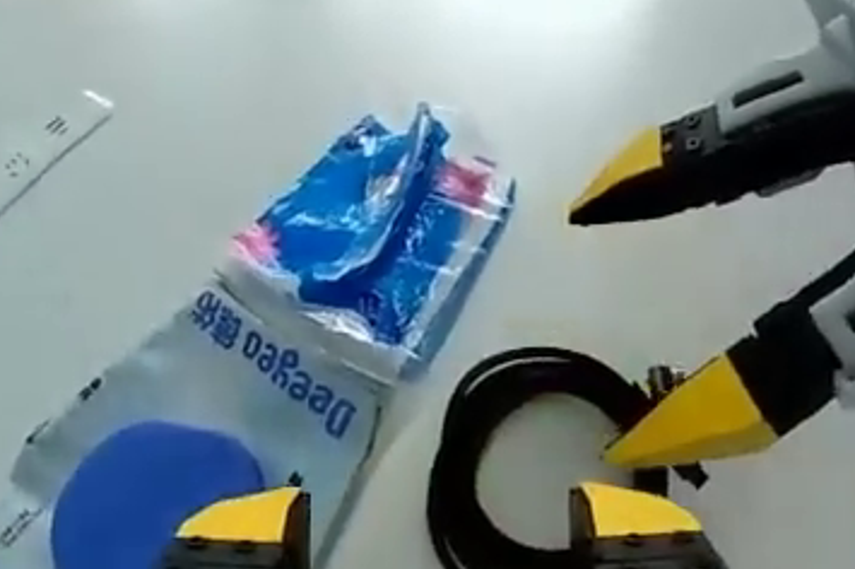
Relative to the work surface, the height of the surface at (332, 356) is 2.5 centimetres.
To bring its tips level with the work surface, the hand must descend 7.8 centimetres.
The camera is 20.9 centimetres above the work surface.
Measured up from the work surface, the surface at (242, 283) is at 2.5 centimetres.
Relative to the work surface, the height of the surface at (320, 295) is 2.8 centimetres.
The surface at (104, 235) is 0.0 centimetres above the work surface.
